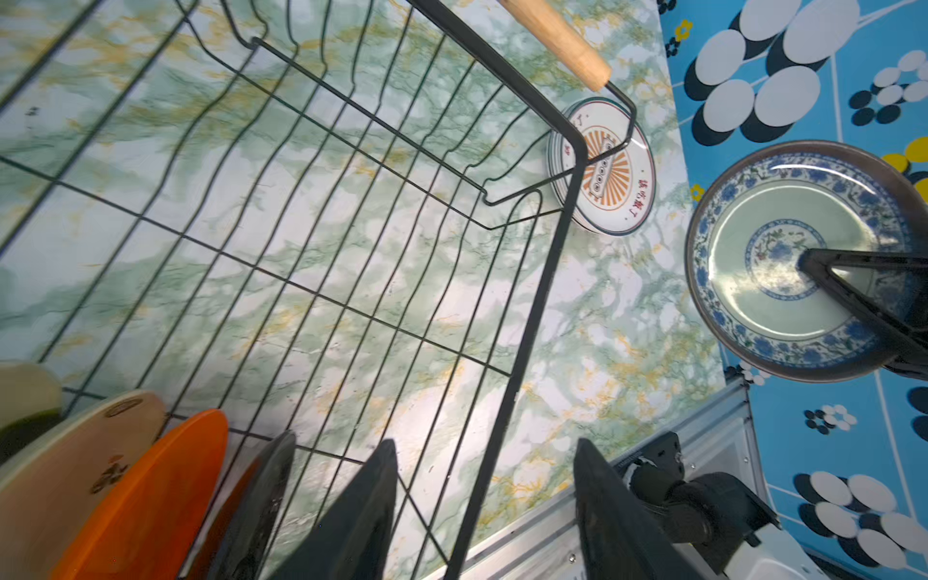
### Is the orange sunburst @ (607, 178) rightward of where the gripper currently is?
Yes.

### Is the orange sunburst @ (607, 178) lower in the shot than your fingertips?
No.

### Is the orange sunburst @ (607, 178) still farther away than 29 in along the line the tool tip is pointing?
No.

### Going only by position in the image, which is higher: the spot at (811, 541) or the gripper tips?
The gripper tips.

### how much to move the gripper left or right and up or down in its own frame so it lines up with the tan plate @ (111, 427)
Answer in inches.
9.5 in left, 3.7 in down.

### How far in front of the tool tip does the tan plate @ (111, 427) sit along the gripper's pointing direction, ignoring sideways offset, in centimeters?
8.8 cm.

